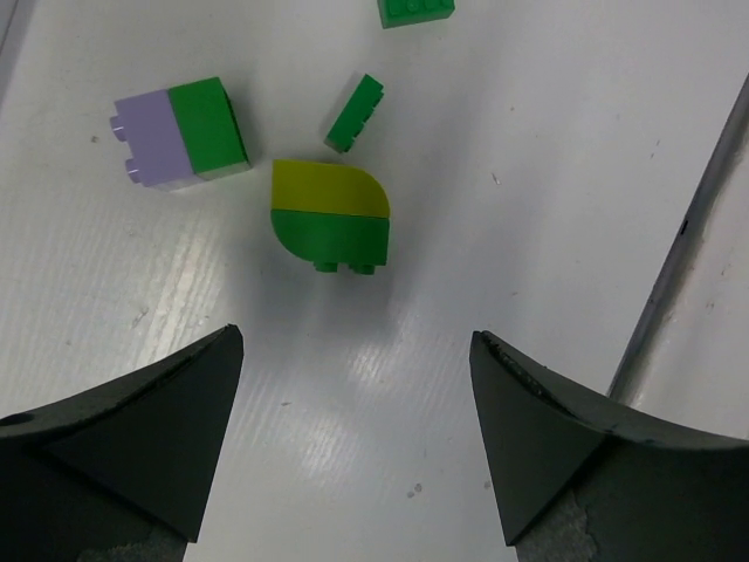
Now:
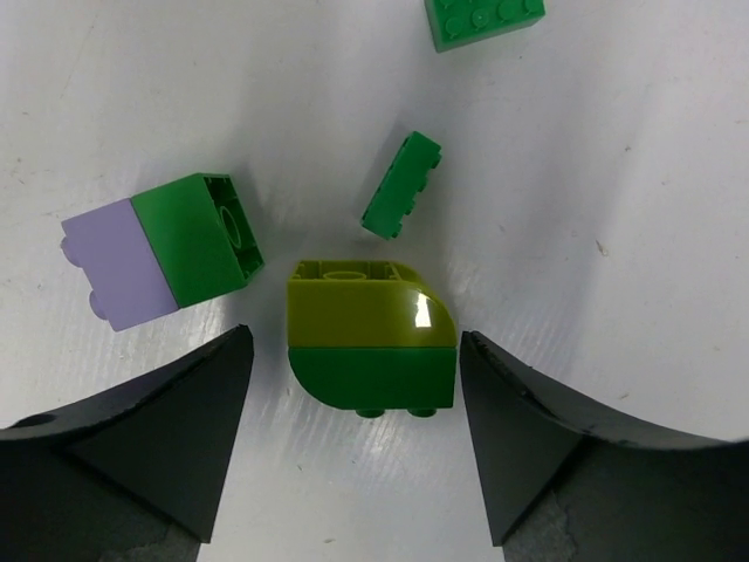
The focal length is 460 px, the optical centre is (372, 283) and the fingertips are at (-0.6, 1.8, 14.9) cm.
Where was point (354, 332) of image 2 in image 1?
[319, 200]
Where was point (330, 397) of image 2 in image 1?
[298, 249]
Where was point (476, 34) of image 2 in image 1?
[410, 16]
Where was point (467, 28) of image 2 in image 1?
[403, 10]
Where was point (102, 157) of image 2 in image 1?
[133, 74]
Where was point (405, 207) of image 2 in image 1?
[355, 129]
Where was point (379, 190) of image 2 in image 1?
[340, 115]
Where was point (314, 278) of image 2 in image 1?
[293, 162]
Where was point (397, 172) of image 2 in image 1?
[352, 102]
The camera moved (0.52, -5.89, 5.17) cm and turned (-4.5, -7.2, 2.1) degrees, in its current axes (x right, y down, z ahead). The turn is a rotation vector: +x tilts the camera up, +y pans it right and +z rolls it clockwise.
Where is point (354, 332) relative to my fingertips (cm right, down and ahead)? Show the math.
In image 1: (319, 200)
Lens distortion: small
With the camera's turn undone = (319, 200) rotated by (4.5, 7.2, -2.1) degrees = (373, 164)
Shift in y = 164 − 332 = -168 px
Pixels from centre = 164 − 283 = -119 px
Depth = (focal length × move down − pixels from centre × move ahead) ÷ shift = (460 × (-5.89) − (-119) × 5.17) ÷ (-168) = (-2709.4 − (-615.23)) ÷ (-168) = -2094.17 ÷ (-168) = 12.5 cm
Right of the camera = (x − centre x) × depth ÷ focal length = (354 − 372) × 12.5 ÷ 460 = -0.5 cm
Down from the camera = (y − centre y) × depth ÷ focal length = (332 − 283) × 12.5 ÷ 460 = 1.3 cm
Offset = (right, down, depth) − fingertips = (-0.5, 1.3, 12.5) − (-0.6, 1.8, 14.9) = (0.1, -0.5, -2.4) cm
Between the fingers? no
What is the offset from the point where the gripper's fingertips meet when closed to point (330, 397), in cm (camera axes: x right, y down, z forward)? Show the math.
In image 1: (298, 249)
Lens distortion: small
With the camera's turn undone = (298, 249) rotated by (4.5, 7.2, -2.1) degrees = (354, 215)
Shift in y = 215 − 397 = -182 px
Pixels from centre = 215 − 283 = -68 px
Depth = (focal length × move down − pixels from centre × move ahead) ÷ shift = (460 × (-5.89) − (-68) × 5.17) ÷ (-182) = (-2709.4 − (-351.56)) ÷ (-182) = -2357.84 ÷ (-182) = 13.0 cm
Right of the camera = (x − centre x) × depth ÷ focal length = (330 − 372) × 13.0 ÷ 460 = -1.2 cm
Down from the camera = (y − centre y) × depth ÷ focal length = (397 − 283) × 13.0 ÷ 460 = 3.2 cm
Offset = (right, down, depth) − fingertips = (-1.2, 3.2, 13.0) − (-0.6, 1.8, 14.9) = (-0.6, 1.4, -1.9) cm
Between the fingers? yes
